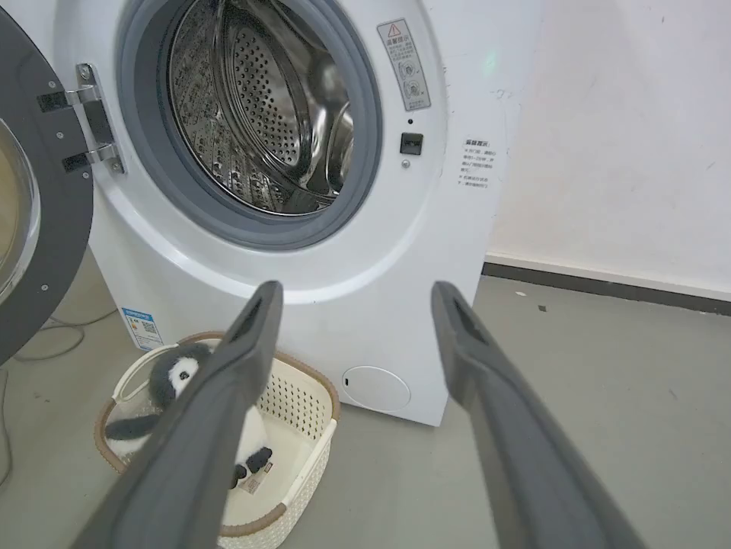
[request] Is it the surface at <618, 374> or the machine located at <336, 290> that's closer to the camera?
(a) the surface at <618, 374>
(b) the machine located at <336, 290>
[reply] b
